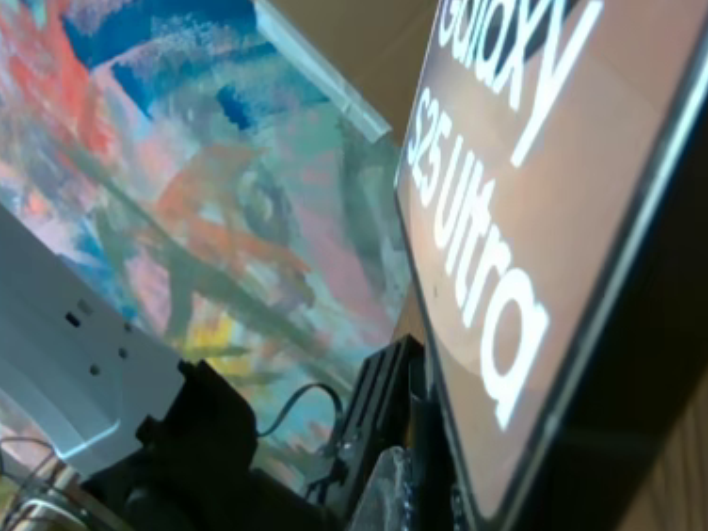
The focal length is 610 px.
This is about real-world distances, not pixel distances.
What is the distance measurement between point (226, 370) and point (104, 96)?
0.574 meters

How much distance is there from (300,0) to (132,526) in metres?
0.636

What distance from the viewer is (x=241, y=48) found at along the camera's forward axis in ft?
2.775

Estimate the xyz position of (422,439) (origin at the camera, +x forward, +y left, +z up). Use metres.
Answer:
(0.088, -0.010, -0.025)

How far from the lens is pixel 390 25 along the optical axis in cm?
74.5

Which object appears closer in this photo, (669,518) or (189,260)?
(669,518)

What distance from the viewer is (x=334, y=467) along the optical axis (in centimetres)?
44.1

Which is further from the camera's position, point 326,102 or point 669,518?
point 326,102

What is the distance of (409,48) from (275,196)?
0.334 meters

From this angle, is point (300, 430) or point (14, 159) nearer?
point (14, 159)

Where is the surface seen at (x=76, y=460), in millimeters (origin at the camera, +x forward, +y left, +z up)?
(310, 134, -95)

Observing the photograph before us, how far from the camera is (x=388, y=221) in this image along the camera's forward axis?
0.939 metres

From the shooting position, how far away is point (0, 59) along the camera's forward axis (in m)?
0.984

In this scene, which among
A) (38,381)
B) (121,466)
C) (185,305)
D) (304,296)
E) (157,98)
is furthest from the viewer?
(185,305)

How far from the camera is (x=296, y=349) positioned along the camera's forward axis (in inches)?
46.27

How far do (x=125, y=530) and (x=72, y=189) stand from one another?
0.879 metres

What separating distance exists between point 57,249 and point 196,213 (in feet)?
1.109

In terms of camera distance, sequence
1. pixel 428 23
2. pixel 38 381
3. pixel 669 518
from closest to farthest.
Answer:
pixel 669 518, pixel 38 381, pixel 428 23

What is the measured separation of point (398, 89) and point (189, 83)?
0.315 m

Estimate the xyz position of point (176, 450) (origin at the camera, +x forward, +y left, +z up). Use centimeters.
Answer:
(34.3, 9.6, -10.1)

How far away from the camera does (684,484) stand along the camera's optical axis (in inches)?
9.83

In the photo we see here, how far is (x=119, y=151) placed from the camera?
1.020m

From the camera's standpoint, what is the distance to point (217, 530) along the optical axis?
0.355 metres
